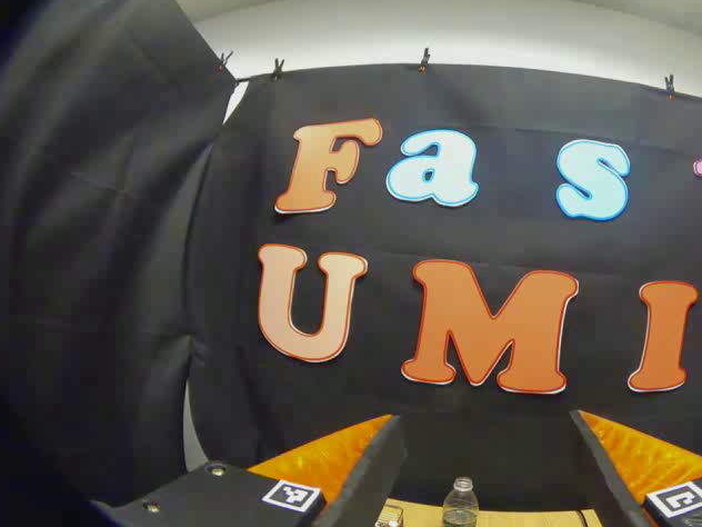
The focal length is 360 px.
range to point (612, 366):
20.9 in.
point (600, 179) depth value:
21.6 in.
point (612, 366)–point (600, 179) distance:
17.3 in.
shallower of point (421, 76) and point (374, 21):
Point (421, 76).
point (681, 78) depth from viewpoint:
32.8 in.
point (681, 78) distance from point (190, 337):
85.1 in.
